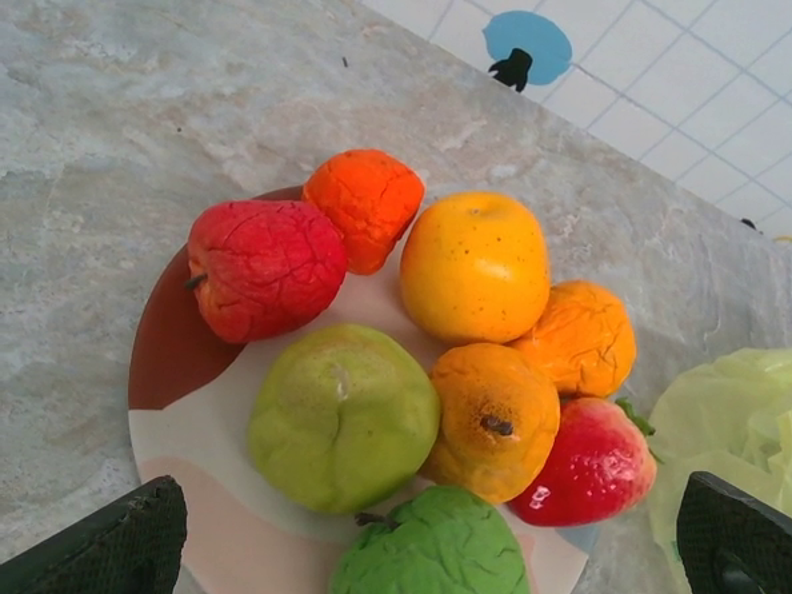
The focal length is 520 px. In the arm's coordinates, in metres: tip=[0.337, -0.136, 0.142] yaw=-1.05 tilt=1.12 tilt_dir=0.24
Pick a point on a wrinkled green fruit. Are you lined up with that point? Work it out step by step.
Wrinkled green fruit: pixel (434, 573)
Spot straight below the gripper: (251, 579)
Gap right in the picture ~ 0.044 m
Gap up in the picture ~ -0.001 m
Picture right, in the arm's axes = (cos(yaw), sin(yaw)) = (cos(-1.05), sin(-1.05)) = (0.498, -0.867)
Picture up, in the arm's axes = (-sin(yaw), cos(yaw)) = (0.867, 0.498)
Move = gap right * picture right + gap up * picture up = 0.044 * (0.498, -0.867) + (-0.001) * (0.867, 0.498) = (0.021, -0.039) m
New position = tip + move = (0.337, -0.136) + (0.021, -0.039) = (0.358, -0.175) m
Length of the move = sqrt(0.021**2 + (-0.039)**2) = 0.044 m
Lined up (within 0.02 m)? 0.044 >= 0.02, so no
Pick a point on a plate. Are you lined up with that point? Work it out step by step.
Plate: pixel (259, 553)
Spot straight below the gripper: (251, 579)
Gap right in the picture ~ 0.001 m
Gap up in the picture ~ 0.010 m
Picture right, in the arm's axes = (cos(yaw), sin(yaw)) = (cos(-1.05), sin(-1.05)) = (0.498, -0.867)
Picture up, in the arm's axes = (-sin(yaw), cos(yaw)) = (0.867, 0.498)
Move = gap right * picture right + gap up * picture up = 0.001 * (0.498, -0.867) + 0.010 * (0.867, 0.498) = (0.009, 0.004) m
New position = tip + move = (0.337, -0.136) + (0.009, 0.004) = (0.346, -0.132) m
Length of the move = sqrt(0.009**2 + 0.004**2) = 0.010 m
Lined up (within 0.02 m)? 0.010 < 0.02, so yes
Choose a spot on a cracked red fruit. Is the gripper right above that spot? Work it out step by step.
Cracked red fruit: pixel (268, 260)
Spot straight below the gripper: (251, 579)
Gap right in the picture ~ -0.026 m (as if seen from straight overhead; perspective puts the point's pixel right of the landing spot)
Gap up in the picture ~ 0.102 m
Picture right, in the arm's axes = (cos(yaw), sin(yaw)) = (cos(-1.05), sin(-1.05)) = (0.498, -0.867)
Picture up, in the arm's axes = (-sin(yaw), cos(yaw)) = (0.867, 0.498)
Move = gap right * picture right + gap up * picture up = -0.026 * (0.498, -0.867) + 0.102 * (0.867, 0.498) = (0.075, 0.073) m
New position = tip + move = (0.337, -0.136) + (0.075, 0.073) = (0.412, -0.063) m
Length of the move = sqrt(0.075**2 + 0.073**2) = 0.105 m
Lined up (within 0.02 m)? 0.105 >= 0.02, so no
